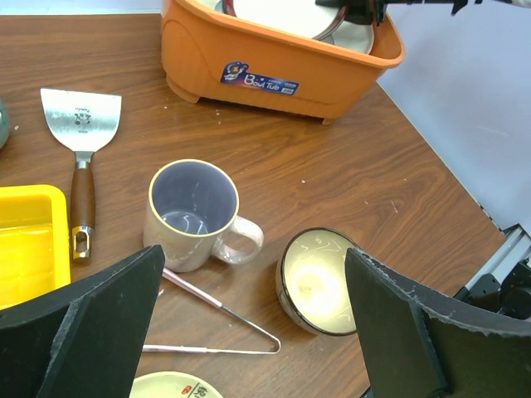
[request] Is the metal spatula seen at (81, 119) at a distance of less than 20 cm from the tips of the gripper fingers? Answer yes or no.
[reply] no
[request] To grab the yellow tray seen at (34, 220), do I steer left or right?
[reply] left
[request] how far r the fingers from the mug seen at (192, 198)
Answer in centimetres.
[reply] 24.8 cm
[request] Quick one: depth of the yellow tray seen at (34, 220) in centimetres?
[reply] 34.0 cm
